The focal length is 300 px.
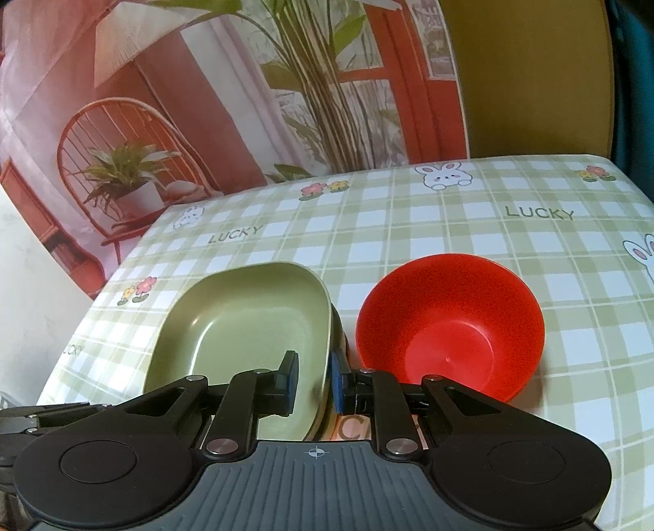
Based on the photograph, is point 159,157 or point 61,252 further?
point 61,252

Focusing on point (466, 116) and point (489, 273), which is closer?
point (489, 273)

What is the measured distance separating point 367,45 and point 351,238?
0.302m

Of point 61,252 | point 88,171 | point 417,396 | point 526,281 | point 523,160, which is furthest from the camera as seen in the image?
point 61,252

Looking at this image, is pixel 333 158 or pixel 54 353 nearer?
pixel 333 158

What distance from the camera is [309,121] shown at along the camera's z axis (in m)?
0.471

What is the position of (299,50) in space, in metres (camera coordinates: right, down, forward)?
(-0.019, -0.356, 0.366)

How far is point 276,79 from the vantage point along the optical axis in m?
0.415

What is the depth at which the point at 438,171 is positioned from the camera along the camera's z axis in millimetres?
402

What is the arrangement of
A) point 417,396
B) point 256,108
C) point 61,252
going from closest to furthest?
point 417,396 → point 256,108 → point 61,252

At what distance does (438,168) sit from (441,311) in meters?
0.289

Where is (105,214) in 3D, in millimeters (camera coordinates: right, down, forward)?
(-566, -190, 684)

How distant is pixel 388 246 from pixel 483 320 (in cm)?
14.5

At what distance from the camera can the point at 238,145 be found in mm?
533

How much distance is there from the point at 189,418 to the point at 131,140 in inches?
26.14

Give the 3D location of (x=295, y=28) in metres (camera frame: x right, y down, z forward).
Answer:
(-0.025, -0.380, 0.335)

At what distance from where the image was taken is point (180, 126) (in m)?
0.495

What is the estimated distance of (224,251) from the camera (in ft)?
1.374

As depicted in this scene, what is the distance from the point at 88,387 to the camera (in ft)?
1.019

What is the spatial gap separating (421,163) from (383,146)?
0.242ft

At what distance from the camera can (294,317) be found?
186mm

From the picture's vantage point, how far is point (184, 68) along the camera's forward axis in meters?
0.395

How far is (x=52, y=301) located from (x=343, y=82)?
125.2 centimetres
